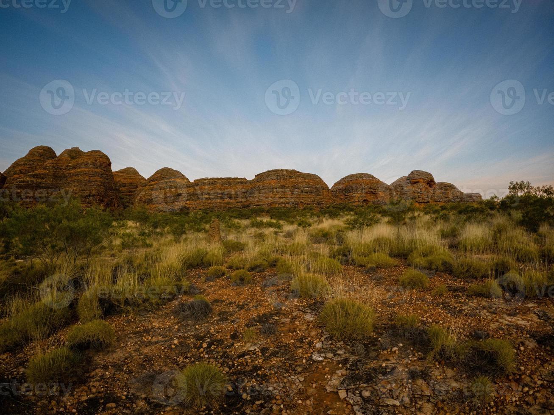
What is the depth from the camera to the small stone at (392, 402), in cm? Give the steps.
Edge pixels: (382, 400), (399, 403)
True span across the line of sight ≈ 17.6 cm
Span in the image = sqrt((399 - 382)^2 + (403 - 400)^2) = 17 px
Focal length ≈ 240 px
Distance = focal length * true span / span in the image = 240 * 17.6 / 17 = 248.5 cm
